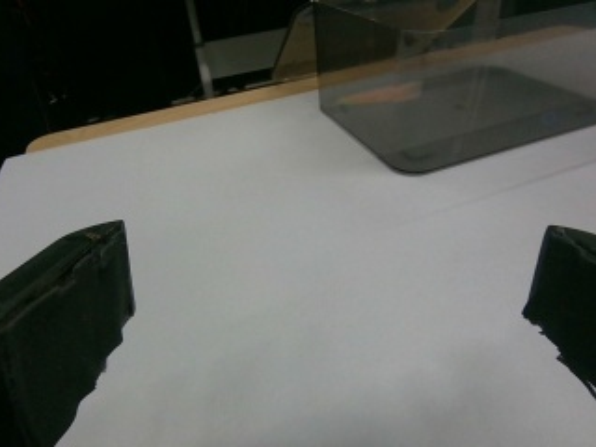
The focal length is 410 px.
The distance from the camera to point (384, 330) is 19 cm.
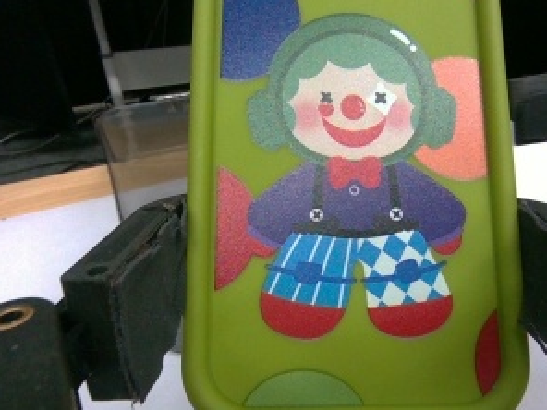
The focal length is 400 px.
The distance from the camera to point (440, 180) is 9 cm.
